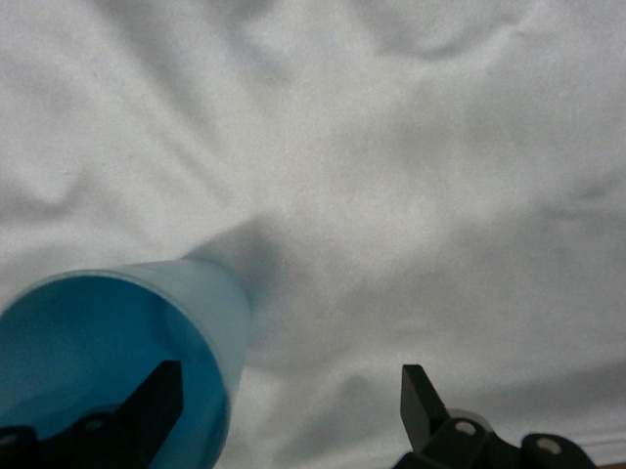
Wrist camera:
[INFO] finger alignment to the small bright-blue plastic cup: Left: 3.3 inches / up: 0.9 inches
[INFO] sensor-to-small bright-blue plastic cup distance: 6.0 inches
